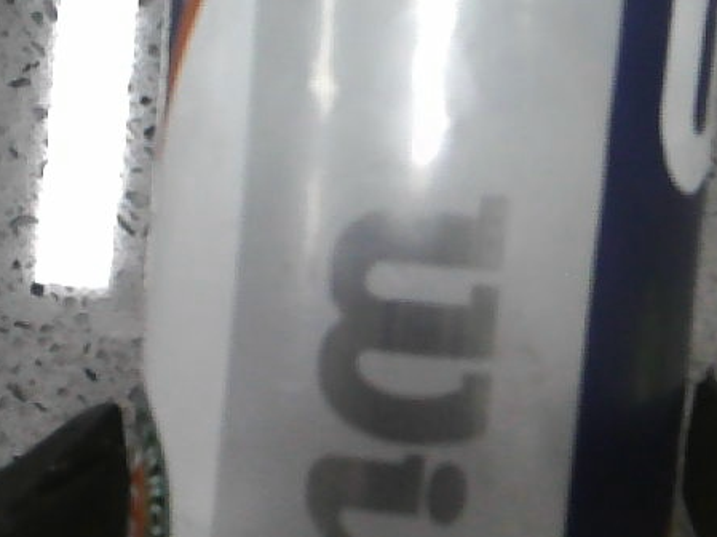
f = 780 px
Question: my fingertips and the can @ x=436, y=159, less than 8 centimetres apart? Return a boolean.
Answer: True

